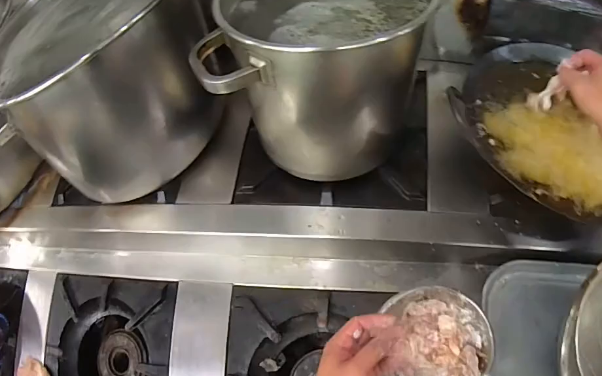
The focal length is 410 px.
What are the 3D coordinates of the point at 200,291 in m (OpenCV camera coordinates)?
(-0.173, 0.162, 0.647)

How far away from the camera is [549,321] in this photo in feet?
1.696

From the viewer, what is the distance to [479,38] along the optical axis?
0.665m

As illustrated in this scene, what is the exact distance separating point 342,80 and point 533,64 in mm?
400

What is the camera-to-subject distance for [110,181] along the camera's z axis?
0.678m

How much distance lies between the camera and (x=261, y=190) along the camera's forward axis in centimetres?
63.8

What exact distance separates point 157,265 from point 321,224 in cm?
30.8

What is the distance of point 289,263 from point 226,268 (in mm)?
107

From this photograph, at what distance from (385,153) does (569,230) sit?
1.081 ft

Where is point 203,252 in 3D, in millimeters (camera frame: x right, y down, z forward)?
(-169, 102, 668)

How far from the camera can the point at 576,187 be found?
1.636ft

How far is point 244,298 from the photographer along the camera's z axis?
62.3 centimetres

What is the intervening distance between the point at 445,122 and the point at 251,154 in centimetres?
32.8

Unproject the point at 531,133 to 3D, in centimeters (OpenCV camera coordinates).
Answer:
(34.9, -9.7, 55.3)

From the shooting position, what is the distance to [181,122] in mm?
650

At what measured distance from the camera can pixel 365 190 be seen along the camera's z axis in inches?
23.83

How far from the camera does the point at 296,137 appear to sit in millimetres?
560
